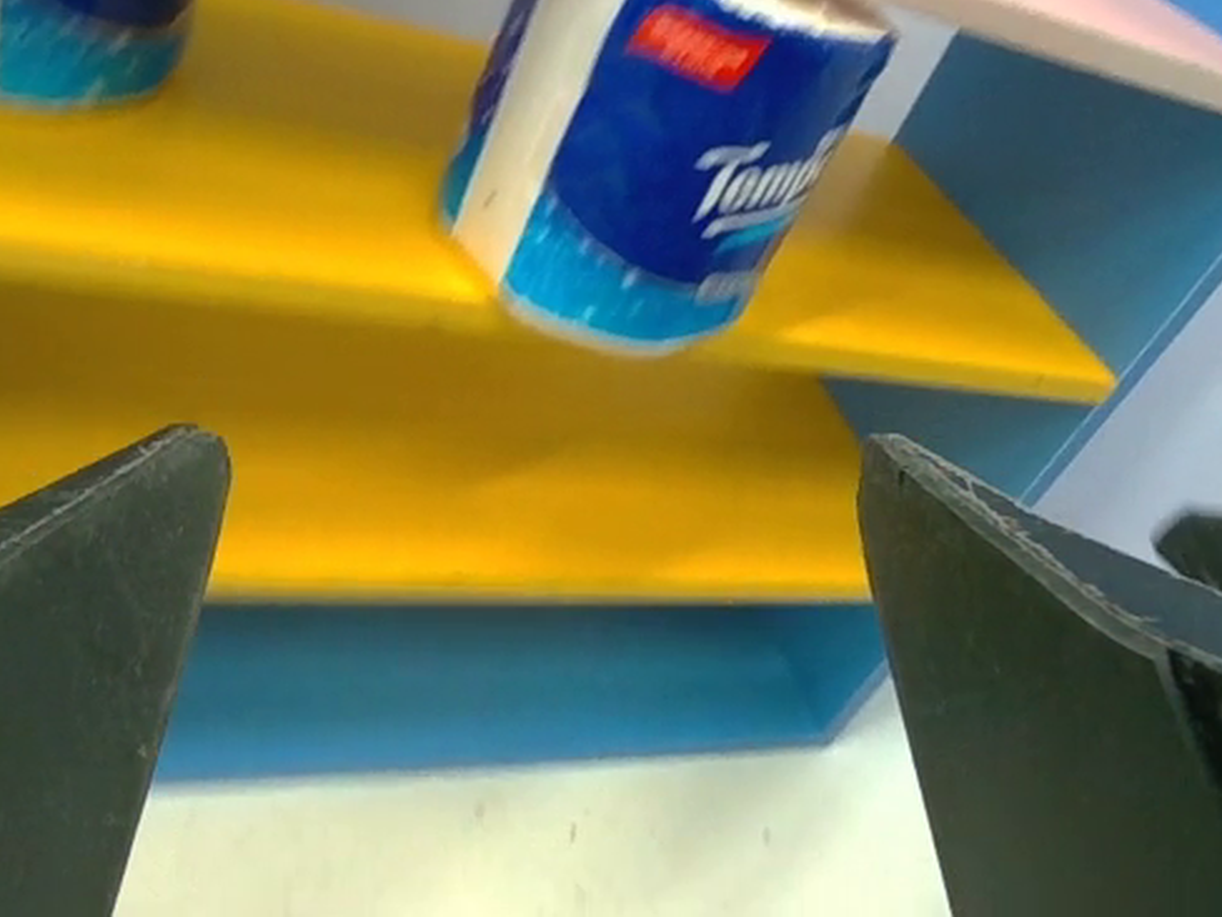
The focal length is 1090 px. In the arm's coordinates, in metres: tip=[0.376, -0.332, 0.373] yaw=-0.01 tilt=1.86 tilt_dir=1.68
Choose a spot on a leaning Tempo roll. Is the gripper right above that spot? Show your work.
Leaning Tempo roll: at (657, 141)
Spot straight below the gripper: (358, 811)
Offset right in the picture ≈ 0.032 m
Offset up in the picture ≈ 0.157 m
Picture right, in the arm's axes = (cos(yaw), sin(yaw)) = (cos(-0.01), sin(-0.01)) = (1.000, -0.010)
Picture up, in the arm's axes = (-sin(yaw), cos(yaw)) = (0.010, 1.000)
Move = offset right × picture right + offset up × picture up = 0.032 × (1.000, -0.010) + 0.157 × (0.010, 1.000) = (0.034, 0.157) m
Target = tip + move = (0.376, -0.332) + (0.034, 0.157) = (0.410, -0.175) m
Length of the move = √(0.034² + 0.157²) = 0.161 m
Lined up (within 0.02 m)? 0.161 ≥ 0.02, so no
